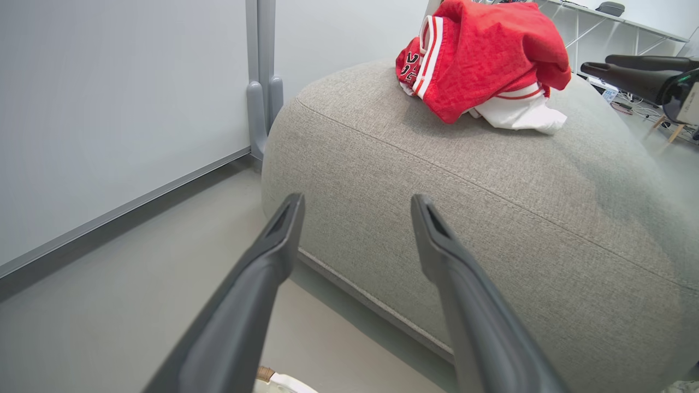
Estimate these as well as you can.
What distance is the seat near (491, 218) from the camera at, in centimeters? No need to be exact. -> Looks like 25 cm.
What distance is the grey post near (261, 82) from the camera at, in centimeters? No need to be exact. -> Looks like 61 cm.
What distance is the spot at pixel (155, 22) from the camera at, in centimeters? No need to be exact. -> Looks like 37 cm.
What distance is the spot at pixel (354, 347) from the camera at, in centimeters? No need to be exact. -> Looks like 42 cm.
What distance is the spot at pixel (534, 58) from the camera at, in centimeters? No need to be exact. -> Looks like 27 cm.
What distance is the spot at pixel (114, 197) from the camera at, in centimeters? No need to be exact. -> Looks like 43 cm.
